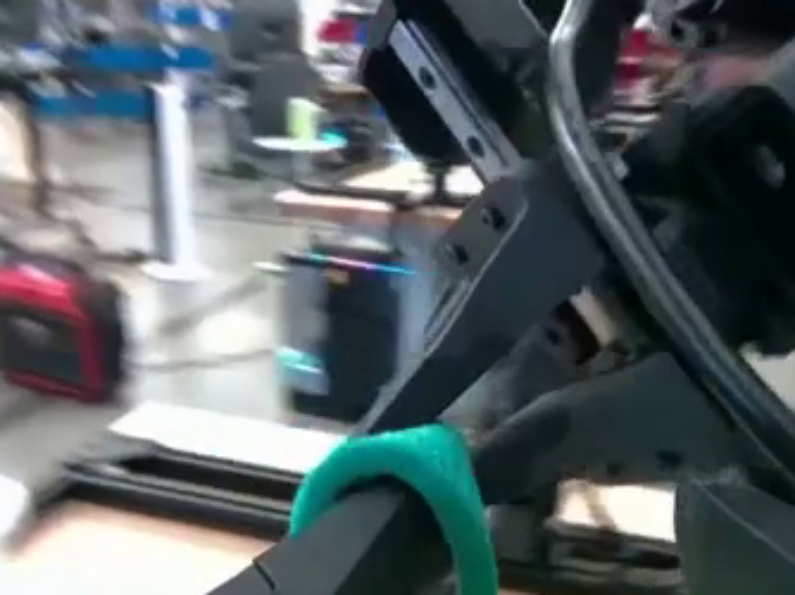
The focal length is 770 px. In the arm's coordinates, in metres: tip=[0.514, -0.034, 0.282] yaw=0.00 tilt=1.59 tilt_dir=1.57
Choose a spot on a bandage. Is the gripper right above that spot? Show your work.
Bandage: at (441, 558)
Spot straight below the gripper: below the picture
Offset right in the picture ≈ -0.013 m
Offset up in the picture ≈ -0.011 m, ignoring height (the point only appears above the landing spot because of the viewpoint)
Picture right, in the arm's axes = (cos(yaw), sin(yaw)) = (cos(0.00), sin(0.00)) = (1.000, 0.000)
Picture up, in the arm's axes = (-sin(yaw), cos(yaw)) = (0.000, 1.000)
Move = offset right × picture right + offset up × picture up = -0.013 × (1.000, 0.000) + (-0.011) × (0.000, 1.000) = (-0.013, -0.011) m
New position = tip + move = (0.514, -0.034) + (-0.013, -0.011) = (0.501, -0.045) m
Distance to move = √((-0.013)² + (-0.011)²) = 0.017 m
Lined up (within 0.02 m)? 0.017 < 0.02, so yes
